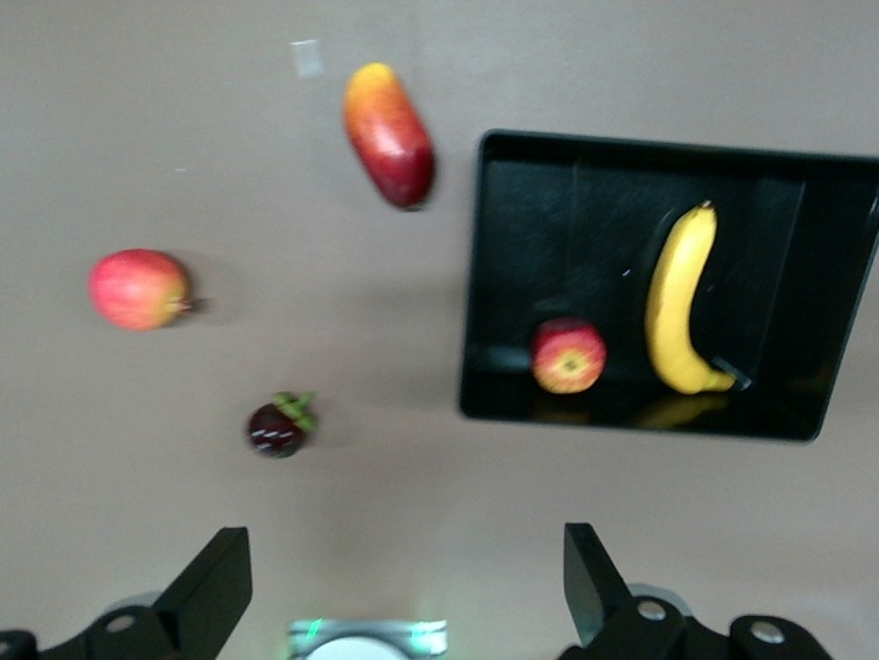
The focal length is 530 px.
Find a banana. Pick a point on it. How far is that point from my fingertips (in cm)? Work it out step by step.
Where the fingertips would meet: at (410, 537), depth ≈ 16.4 cm
Banana: at (679, 365), depth ≈ 51.7 cm
Ahead = object depth - fingertip depth = 51.7 - 16.4 = 35.3 cm
Right of the fingertips ≈ 24.0 cm
Down from the fingertips ≈ -3.4 cm
Straight-line distance = √(ahead² + right² + down²) = √(35.3² + 24.0² + (-3.4)²) = 42.8 cm
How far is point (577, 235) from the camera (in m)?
0.515
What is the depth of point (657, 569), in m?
0.635
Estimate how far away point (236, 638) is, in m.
0.689
